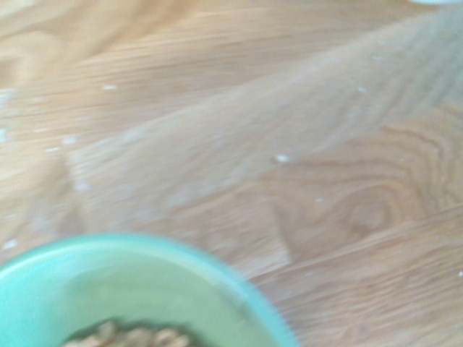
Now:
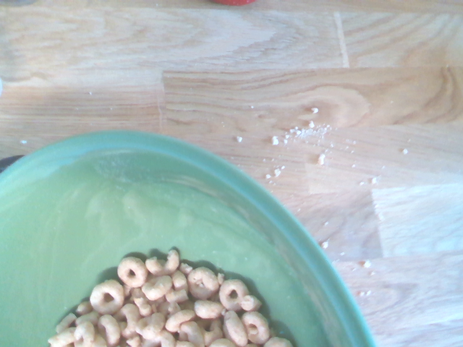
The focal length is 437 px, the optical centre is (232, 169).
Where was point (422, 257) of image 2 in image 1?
[144, 225]
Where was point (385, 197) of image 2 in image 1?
[88, 158]
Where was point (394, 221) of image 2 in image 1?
[101, 186]
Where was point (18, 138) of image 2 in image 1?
out of view
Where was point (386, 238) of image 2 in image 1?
[92, 213]
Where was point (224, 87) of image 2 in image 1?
out of view
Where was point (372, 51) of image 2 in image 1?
out of view
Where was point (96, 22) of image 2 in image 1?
out of view
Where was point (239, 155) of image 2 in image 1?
out of view
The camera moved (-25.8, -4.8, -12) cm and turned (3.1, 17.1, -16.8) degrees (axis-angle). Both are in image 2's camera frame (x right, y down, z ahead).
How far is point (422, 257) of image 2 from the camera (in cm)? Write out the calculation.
In image 1: (144, 225)
Lens distortion: small
With the camera's turn undone = (144, 225) rotated by (-3.1, -17.1, 16.8) degrees = (-23, 205)
Shift in x = -23 - 422 = -445 px
Pixels from centre = -23 - 232 = -255 px
Depth = (focal length × move right - pixels from centre × move ahead) / shift = (437 × (-25.8) - (-255) × (-12)) / (-445) = (-11274.6 - 3060) / (-445) = -14334.6 / (-445) = 32.2 cm
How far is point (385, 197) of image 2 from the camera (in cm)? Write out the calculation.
In image 1: (88, 158)
Lens distortion: small
With the camera's turn undone = (88, 158) rotated by (-3.1, -17.1, 16.8) degrees = (-67, 113)
Shift in x = -67 - 385 = -452 px
Pixels from centre = -67 - 232 = -299 px
Depth = (focal length × move right - pixels from centre × move ahead) / shift = (437 × (-25.8) - (-299) × (-12)) / (-452) = (-11274.6 - 3588) / (-452) = -14862.6 / (-452) = 32.9 cm
